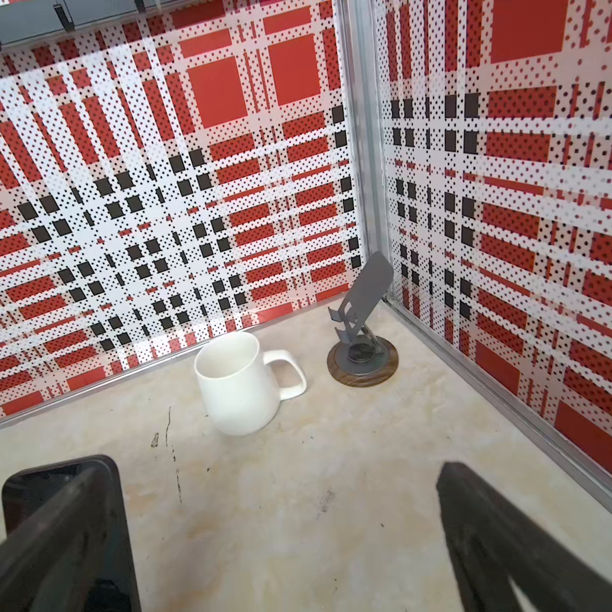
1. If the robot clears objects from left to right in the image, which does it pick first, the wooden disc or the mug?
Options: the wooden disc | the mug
the mug
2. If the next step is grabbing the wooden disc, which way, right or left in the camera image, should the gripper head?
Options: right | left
right
